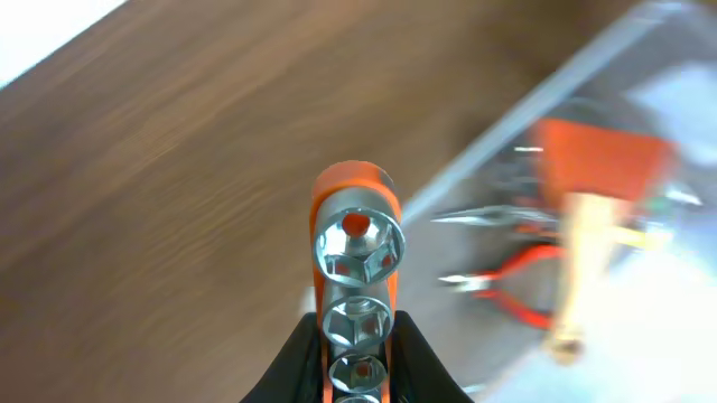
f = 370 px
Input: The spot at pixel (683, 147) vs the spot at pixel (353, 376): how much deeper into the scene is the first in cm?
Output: 24.1
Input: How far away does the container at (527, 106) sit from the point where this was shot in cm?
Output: 33.2
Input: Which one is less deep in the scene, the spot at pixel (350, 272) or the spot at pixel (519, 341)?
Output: spot at pixel (350, 272)
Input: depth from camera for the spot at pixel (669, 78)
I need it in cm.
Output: 30.2
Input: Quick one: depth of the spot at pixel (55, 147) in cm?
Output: 34.5
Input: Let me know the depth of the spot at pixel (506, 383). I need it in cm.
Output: 31.9
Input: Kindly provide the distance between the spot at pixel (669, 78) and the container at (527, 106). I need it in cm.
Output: 11.2
